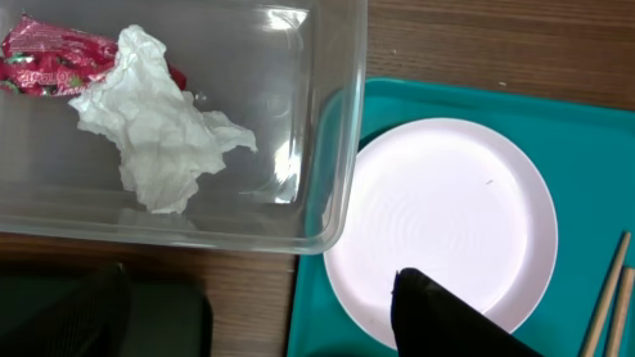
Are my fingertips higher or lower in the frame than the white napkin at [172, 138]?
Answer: lower
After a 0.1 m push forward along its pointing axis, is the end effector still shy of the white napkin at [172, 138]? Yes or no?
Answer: yes
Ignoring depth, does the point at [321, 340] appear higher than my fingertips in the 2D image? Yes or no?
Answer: no
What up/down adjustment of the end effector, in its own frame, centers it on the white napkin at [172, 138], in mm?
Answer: down: 57 mm
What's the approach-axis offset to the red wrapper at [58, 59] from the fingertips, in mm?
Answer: roughly 210 mm
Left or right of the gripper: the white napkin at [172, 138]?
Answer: left
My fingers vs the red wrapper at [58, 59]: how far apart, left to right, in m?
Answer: left: 0.141 m
